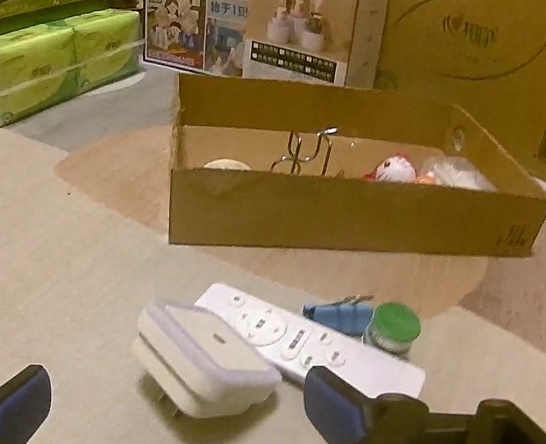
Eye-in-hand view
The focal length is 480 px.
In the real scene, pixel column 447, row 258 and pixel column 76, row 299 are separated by 30.2 cm, point to point.
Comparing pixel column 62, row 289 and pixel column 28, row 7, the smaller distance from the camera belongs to pixel column 62, row 289.
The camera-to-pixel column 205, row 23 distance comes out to 64.9 cm.
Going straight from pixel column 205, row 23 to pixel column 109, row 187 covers 36.0 cm.
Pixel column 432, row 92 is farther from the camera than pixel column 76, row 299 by 32.1 cm.
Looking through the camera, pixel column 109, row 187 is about 40.3 cm away.
